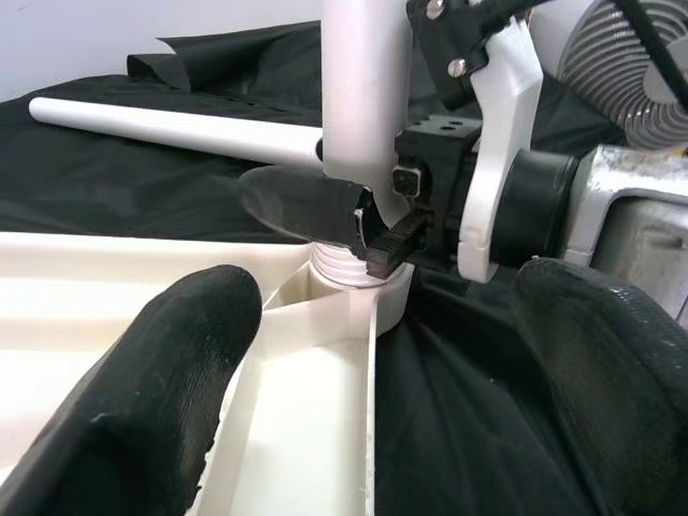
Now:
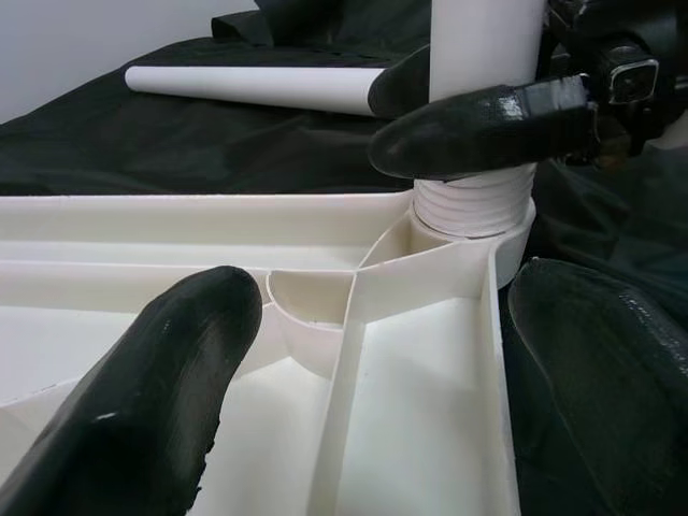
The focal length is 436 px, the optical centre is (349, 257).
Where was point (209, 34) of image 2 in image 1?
[124, 72]
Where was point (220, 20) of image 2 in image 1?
[137, 59]
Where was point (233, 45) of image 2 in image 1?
[149, 86]
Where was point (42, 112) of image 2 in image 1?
out of view
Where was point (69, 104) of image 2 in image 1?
out of view
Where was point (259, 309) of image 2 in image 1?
on the gripper
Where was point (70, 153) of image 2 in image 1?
out of view
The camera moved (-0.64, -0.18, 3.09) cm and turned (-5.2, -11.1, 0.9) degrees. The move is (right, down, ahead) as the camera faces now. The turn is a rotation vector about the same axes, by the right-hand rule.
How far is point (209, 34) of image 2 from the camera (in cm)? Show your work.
In image 1: (124, 72)
Lens distortion: small
With the camera's turn undone = (124, 72) rotated by (5.2, 11.1, -0.9) degrees = (213, 43)
Shift in y = 43 − 34 = 9 px, too small to triangulate
Estimated depth ≈ 65.0 cm
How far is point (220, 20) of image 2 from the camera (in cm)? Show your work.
In image 1: (137, 59)
Lens distortion: small
With the camera's turn undone = (137, 59) rotated by (5.2, 11.1, -0.9) degrees = (224, 28)
Shift in y = 28 − 20 = 8 px, too small to triangulate
Estimated depth ≈ 55.1 cm
